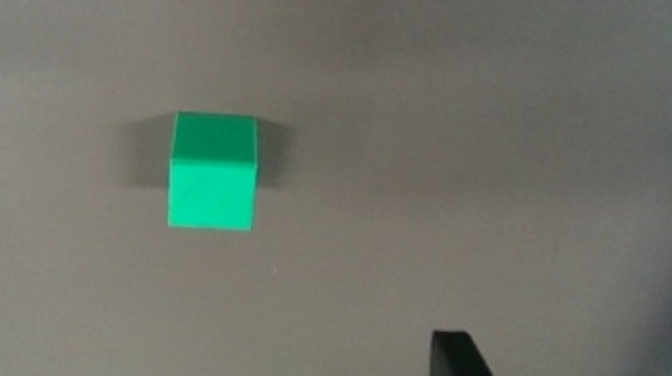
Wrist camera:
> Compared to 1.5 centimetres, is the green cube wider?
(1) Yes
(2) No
(1) Yes
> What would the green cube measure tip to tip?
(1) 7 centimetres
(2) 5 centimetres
(2) 5 centimetres
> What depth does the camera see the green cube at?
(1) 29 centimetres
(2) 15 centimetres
(1) 29 centimetres
